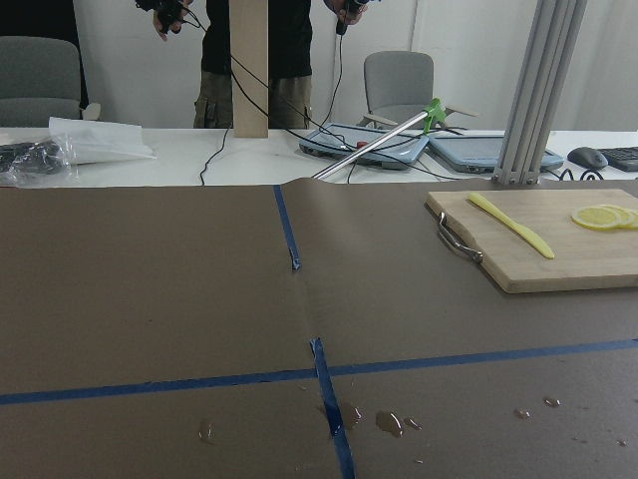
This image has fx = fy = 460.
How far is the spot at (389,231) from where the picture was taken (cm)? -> 59.9 centimeters from the camera.
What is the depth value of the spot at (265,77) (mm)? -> I'd estimate 1208 millimeters.
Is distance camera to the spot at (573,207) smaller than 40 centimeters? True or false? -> False.
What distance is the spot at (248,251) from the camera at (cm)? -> Close to 53.6 centimeters.
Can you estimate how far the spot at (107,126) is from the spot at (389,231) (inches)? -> About 31.4 inches apart.
